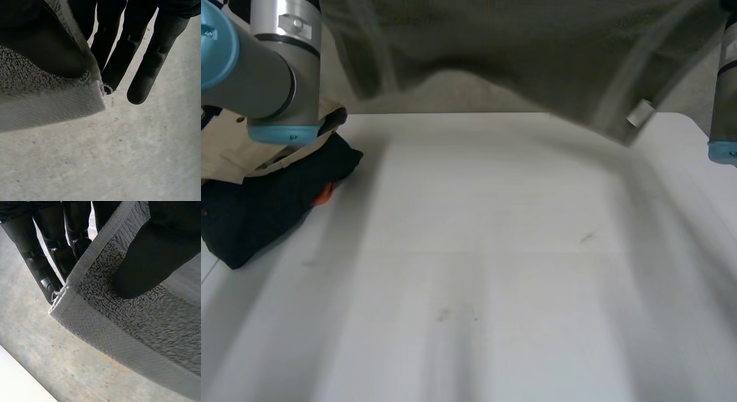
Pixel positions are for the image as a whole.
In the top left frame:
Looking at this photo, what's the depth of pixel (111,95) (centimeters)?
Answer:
69.7 cm
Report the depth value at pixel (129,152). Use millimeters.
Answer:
778 mm
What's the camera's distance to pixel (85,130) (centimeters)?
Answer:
63.8 cm
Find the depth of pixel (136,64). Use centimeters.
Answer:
75.3 cm
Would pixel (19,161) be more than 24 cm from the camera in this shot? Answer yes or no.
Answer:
yes
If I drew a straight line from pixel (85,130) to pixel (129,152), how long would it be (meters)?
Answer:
0.266 m
